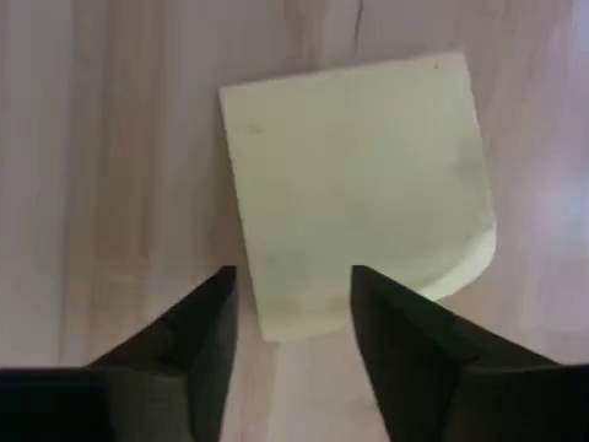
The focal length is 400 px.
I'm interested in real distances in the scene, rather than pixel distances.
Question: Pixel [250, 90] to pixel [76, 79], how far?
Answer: 5.3 cm.

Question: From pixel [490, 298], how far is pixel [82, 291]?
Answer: 14.7 cm.

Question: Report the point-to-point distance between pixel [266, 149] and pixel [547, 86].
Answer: 10.8 cm.

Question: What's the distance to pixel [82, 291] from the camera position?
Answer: 12.4 cm.

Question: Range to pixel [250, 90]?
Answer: 12.4 cm.

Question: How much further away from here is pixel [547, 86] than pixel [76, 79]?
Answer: 3.7 cm.

